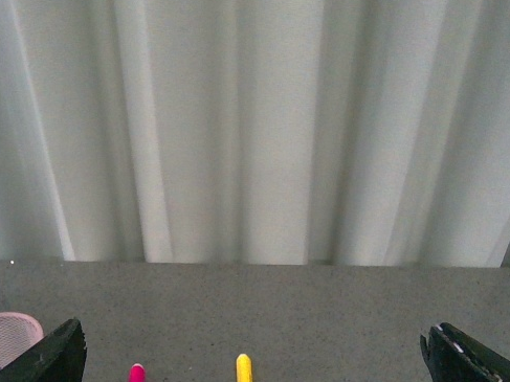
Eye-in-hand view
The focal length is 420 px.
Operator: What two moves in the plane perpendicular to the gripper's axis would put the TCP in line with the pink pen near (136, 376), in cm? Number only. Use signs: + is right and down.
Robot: -9.3, +28.0
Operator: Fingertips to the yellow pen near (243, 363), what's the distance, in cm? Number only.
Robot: 36.9
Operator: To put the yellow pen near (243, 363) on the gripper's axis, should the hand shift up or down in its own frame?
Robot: down
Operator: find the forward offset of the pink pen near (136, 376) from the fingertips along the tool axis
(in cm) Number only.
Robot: 23.7
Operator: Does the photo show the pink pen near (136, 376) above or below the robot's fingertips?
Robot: below
